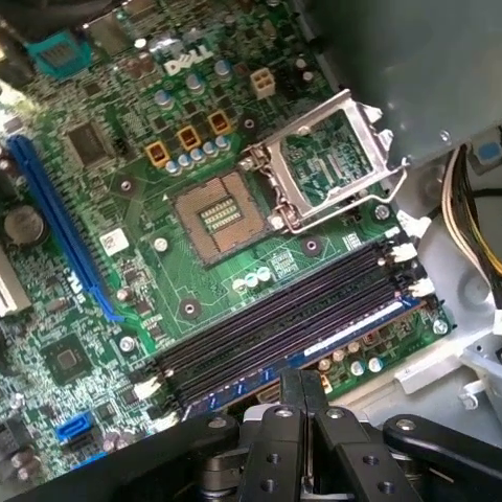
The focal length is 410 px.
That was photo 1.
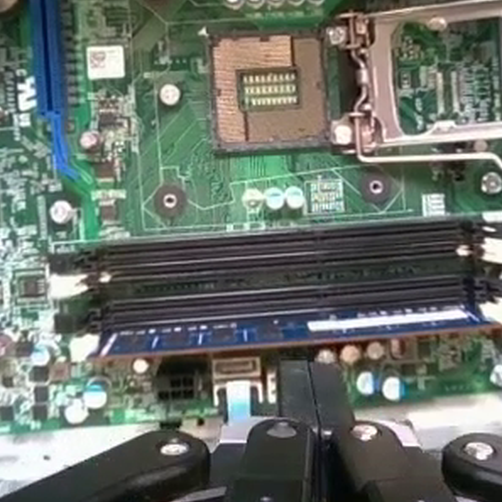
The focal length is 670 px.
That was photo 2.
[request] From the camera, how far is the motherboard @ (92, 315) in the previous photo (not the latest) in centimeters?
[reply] 22.4 centimeters
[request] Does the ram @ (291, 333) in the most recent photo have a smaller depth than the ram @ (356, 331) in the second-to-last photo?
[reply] no
